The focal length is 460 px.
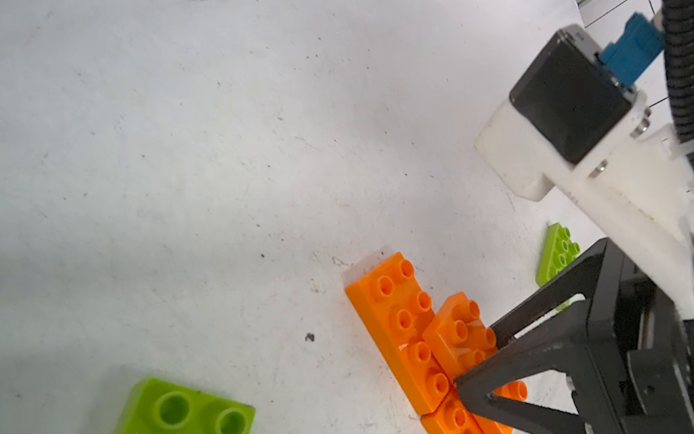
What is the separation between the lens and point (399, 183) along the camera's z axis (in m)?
0.248

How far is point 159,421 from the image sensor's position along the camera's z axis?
0.133 metres

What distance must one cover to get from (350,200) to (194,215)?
70 millimetres

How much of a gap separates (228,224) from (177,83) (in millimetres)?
51

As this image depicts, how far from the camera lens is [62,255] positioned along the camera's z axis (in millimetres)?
148

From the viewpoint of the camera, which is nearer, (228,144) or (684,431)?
(684,431)

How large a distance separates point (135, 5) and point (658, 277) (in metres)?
0.199

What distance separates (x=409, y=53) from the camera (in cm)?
29.8

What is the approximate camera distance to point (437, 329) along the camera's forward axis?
19.7 centimetres

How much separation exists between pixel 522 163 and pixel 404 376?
103 millimetres

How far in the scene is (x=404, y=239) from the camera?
0.771 feet

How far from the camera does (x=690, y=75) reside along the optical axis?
0.345 ft

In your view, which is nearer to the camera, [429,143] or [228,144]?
[228,144]

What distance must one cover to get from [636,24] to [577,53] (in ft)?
0.065

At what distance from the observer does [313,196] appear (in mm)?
208

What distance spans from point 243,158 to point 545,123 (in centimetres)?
11.6

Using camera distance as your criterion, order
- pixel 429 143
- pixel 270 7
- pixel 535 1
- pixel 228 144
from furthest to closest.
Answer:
pixel 535 1 > pixel 429 143 > pixel 270 7 > pixel 228 144

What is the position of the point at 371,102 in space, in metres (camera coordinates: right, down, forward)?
(0.016, -0.057, 0.255)

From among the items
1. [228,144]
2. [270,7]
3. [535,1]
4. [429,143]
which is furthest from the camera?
[535,1]

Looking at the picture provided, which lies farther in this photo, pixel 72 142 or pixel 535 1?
pixel 535 1

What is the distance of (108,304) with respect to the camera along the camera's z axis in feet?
0.491

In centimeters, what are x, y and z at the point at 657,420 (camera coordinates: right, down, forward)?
(9.2, 5.7, 11.6)

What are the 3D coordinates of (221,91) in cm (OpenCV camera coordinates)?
(-4.4, -4.5, 19.9)
